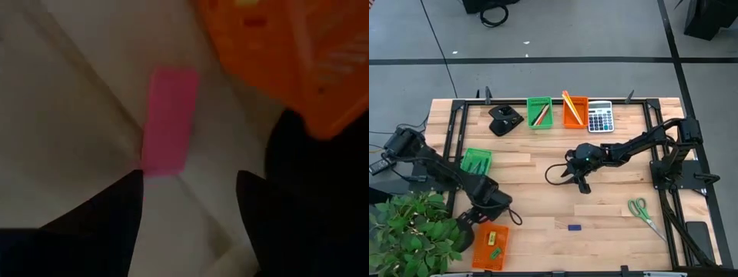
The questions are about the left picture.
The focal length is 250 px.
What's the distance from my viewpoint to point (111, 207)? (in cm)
6.9 centimetres

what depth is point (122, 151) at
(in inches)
4.4 inches

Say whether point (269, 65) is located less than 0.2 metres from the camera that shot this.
yes

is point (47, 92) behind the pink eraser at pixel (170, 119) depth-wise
no

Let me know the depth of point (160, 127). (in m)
0.114 metres

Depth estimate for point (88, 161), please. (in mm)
105 millimetres

